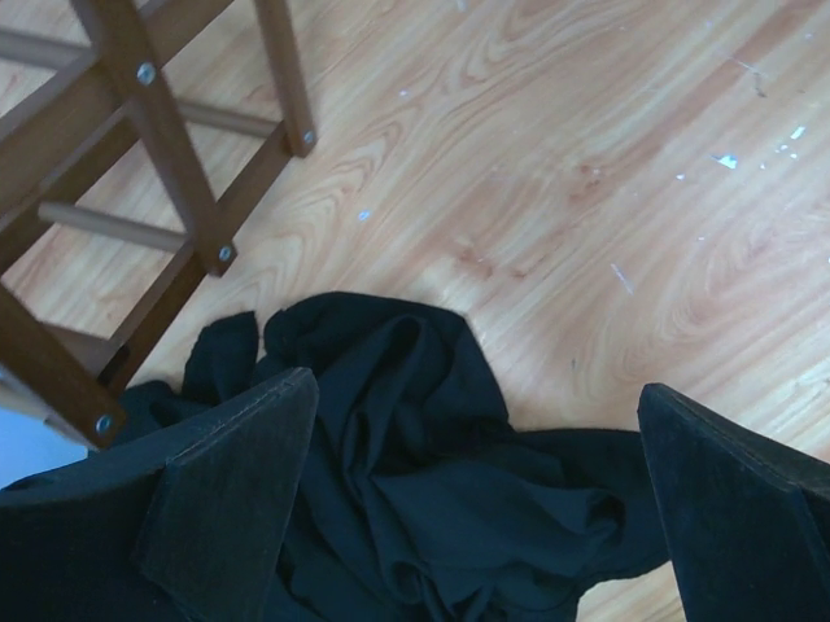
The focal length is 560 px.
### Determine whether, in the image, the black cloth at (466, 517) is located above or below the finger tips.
below

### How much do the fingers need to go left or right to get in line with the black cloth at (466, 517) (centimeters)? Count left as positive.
0.7

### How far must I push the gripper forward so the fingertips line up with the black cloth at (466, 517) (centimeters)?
3.4

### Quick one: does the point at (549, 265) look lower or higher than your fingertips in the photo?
higher

